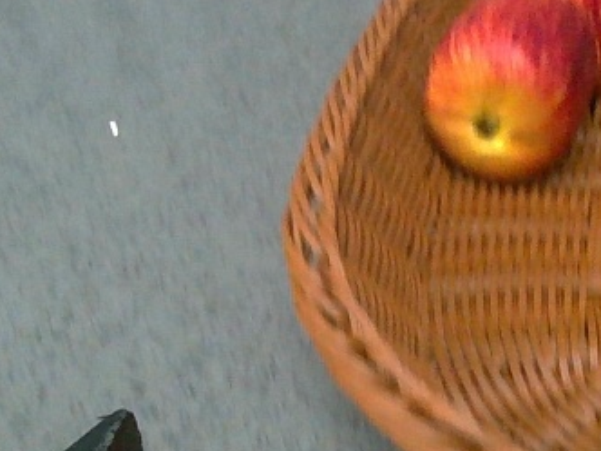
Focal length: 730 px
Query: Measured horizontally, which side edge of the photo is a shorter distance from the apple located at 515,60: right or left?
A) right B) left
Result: A)
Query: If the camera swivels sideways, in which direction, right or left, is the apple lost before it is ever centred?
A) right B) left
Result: B)
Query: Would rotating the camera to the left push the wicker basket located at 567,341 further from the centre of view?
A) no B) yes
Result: B)
